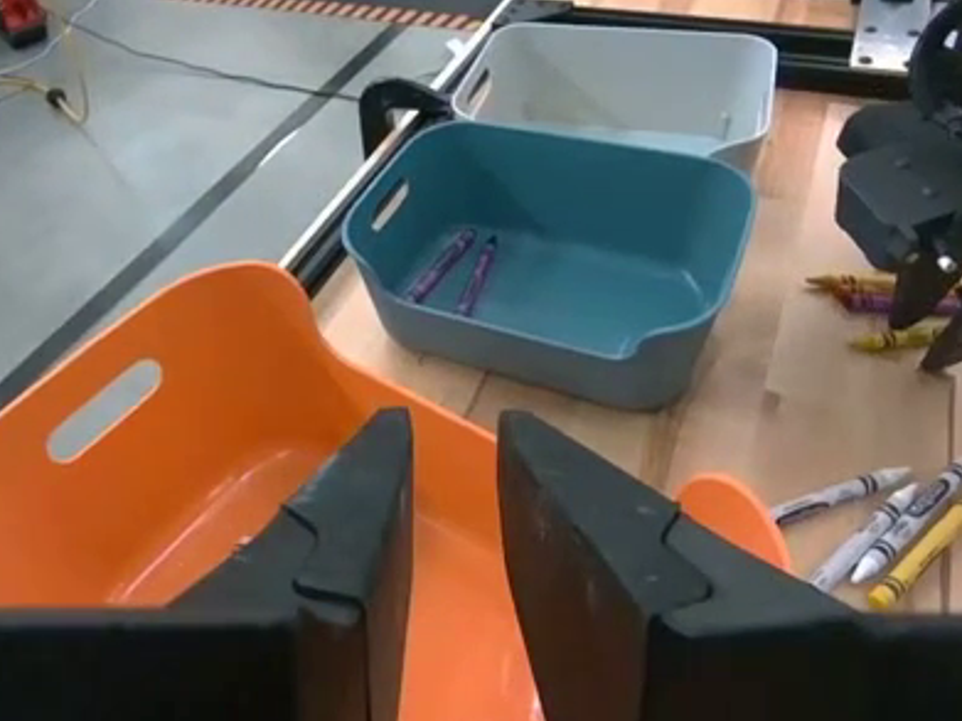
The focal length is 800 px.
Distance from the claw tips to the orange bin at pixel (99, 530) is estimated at 30.3 cm.
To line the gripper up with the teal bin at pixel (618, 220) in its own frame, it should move 13.4 cm to the right and 6.3 cm down.
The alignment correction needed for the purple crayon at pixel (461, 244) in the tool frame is 4.0 cm to the right and 8.8 cm down.
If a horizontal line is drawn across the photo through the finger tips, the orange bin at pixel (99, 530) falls below it.
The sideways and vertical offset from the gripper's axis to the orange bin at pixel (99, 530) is 14.1 cm to the left and 16.6 cm down.
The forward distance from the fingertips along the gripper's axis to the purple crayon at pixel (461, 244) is 41.7 cm.
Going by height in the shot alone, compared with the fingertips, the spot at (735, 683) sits lower.
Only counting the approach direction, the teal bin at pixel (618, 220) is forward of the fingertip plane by 38.4 cm.
